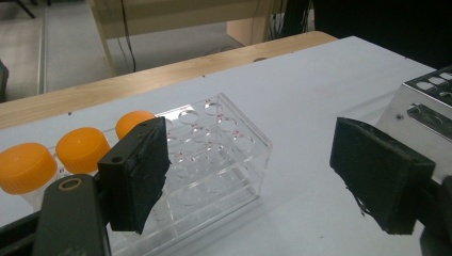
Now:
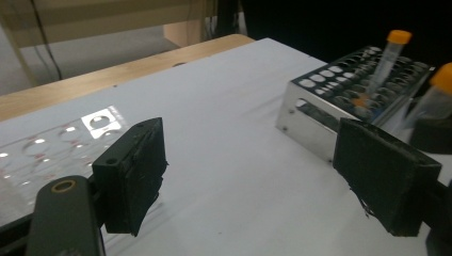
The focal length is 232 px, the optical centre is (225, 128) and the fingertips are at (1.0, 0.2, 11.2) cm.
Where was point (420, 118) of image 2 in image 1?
out of view
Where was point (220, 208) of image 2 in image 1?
[319, 209]
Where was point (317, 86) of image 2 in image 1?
[439, 91]
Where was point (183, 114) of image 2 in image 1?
[272, 110]
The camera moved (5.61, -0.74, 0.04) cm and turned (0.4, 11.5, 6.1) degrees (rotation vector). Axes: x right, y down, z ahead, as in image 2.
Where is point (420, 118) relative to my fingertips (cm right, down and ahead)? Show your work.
In image 1: out of view, so can't triangulate
Depth by eye ≈ 14.0 cm
Right of the camera = (x − centre x) × depth / focal length = (420 − 225) × 14.0 / 232 = 11.8 cm
Down from the camera = (y − centre y) × depth / focal length = (118 − 128) × 14.0 / 232 = -0.6 cm
Offset = (right, down, depth) − fingertips = (11.8, -0.6, 14.0) − (1.0, 0.2, 11.2) = (10.8, -0.8, 2.8) cm
Between the fingers? no
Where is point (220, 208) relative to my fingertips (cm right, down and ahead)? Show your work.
In image 1: (319, 209)
Lens distortion: small
With the camera's turn undone = (319, 209) rotated by (-0.4, -11.5, -6.1) degrees = (276, 198)
Shift in x = 276 − 220 = 56 px
Pixels from centre = 276 − 225 = 51 px
Depth = (focal length × move right − pixels from centre × move ahead) / shift = (232 × 5.61 − 51 × 0.04) / 56 = (1301.52 − 2.04) / 56 = 1299.48 / 56 = 23.2 cm
Right of the camera = (x − centre x) × depth / focal length = (220 − 225) × 23.2 / 232 = -0.5 cm
Down from the camera = (y − centre y) × depth / focal length = (208 − 128) × 23.2 / 232 = 8.0 cm
Offset = (right, down, depth) − fingertips = (-0.5, 8.0, 23.2) − (1.0, 0.2, 11.2) = (-1.5, 7.8, 12.0) cm
Between the fingers? no
